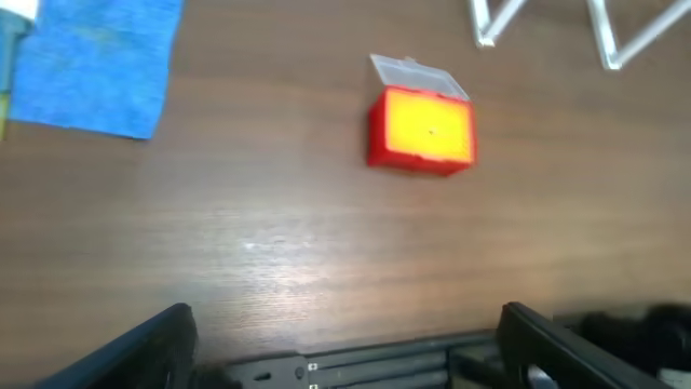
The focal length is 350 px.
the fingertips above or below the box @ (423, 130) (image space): below
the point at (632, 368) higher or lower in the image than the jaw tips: lower
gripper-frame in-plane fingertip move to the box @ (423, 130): 8 cm right and 4 cm down
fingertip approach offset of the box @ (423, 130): 35 cm
